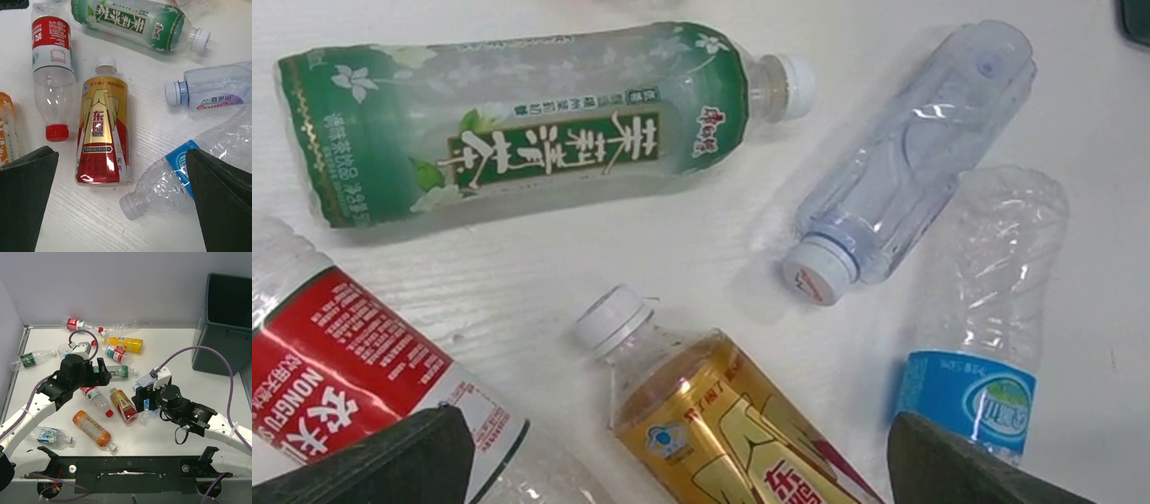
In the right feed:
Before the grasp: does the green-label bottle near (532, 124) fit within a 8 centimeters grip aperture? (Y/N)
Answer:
Y
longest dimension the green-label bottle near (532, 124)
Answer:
around 20.3 centimeters
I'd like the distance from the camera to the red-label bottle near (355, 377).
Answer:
around 23.9 centimeters
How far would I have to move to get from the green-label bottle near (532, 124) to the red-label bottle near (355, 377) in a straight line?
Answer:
around 11.0 centimeters
